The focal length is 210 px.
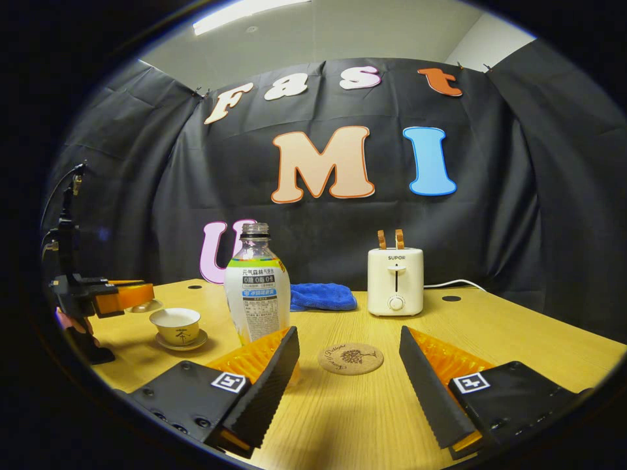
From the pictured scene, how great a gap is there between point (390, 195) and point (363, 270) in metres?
0.307

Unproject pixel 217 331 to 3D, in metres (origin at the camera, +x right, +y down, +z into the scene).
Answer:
(-0.202, 0.211, 0.345)

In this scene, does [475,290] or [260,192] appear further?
[260,192]

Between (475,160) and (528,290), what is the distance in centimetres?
56.2

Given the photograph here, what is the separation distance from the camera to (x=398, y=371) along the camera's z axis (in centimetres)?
19.9

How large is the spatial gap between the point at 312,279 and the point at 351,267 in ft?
0.509

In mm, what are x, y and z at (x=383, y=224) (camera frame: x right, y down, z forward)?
(233, -42, 670)

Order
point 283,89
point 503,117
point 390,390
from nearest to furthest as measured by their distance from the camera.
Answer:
point 390,390, point 503,117, point 283,89

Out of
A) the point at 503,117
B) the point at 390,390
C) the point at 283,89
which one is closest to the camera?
the point at 390,390

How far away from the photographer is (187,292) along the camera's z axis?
65.5 centimetres

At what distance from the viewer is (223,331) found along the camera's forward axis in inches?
13.75

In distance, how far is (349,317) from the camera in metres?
0.440

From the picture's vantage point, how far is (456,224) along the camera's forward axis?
0.559m

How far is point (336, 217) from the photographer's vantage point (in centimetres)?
73.3

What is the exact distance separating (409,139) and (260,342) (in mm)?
795

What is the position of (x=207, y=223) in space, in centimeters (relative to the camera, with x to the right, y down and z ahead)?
(-54.2, -6.6, 96.7)

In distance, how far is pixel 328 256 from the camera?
0.740m

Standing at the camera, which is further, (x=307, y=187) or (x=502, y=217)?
(x=307, y=187)

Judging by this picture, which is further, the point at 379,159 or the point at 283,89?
the point at 283,89

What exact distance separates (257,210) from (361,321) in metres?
0.650

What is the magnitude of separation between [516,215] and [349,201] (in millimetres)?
599

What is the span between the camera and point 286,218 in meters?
0.806

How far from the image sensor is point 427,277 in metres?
0.602
